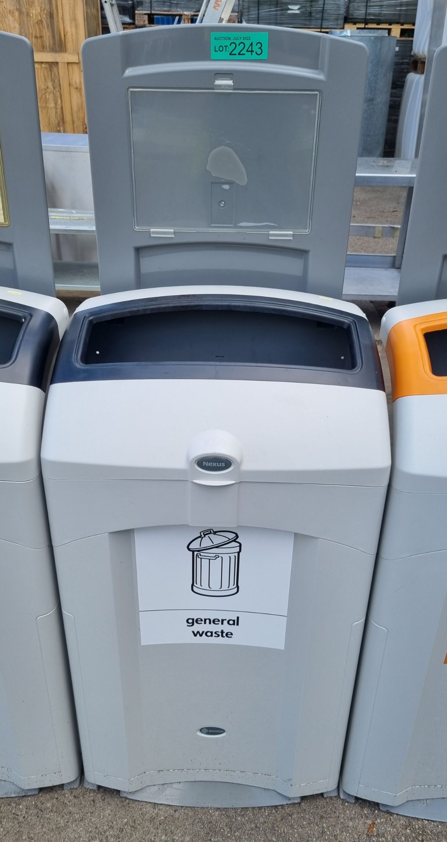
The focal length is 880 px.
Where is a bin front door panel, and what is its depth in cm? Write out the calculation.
Pixel: (212, 671)
Edges: (71, 661), (354, 673)
Span in pixels = √((354 − 71)² + (673 − 661)²) = 283 px
Actual span ≈ 47.6 cm
Depth = focal length × actual span / span in pixels = 880 × 47.6 / 283 = 148.0 cm
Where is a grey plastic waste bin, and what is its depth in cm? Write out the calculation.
Pixel: (249, 518)
Edges: (211, 804), (215, 286)
Span in pixels = √((215 − 211)² + (804 − 286)²) = 518 px
Actual span ≈ 81.7 cm
Depth = focal length × actual span / span in pixels = 880 × 81.7 / 518 = 138.8 cm
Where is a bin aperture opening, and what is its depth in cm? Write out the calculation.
Pixel: (219, 339)
Edges: (85, 337), (353, 342)
Span in pixels = √((353 − 85)² + (342 − 337)²) = 268 px
Actual span ≈ 45.7 cm
Depth = focal length × actual span / span in pixels = 880 × 45.7 / 268 = 150.1 cm
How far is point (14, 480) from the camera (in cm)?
128.3
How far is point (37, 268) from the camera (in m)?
1.483
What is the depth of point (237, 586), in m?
1.386
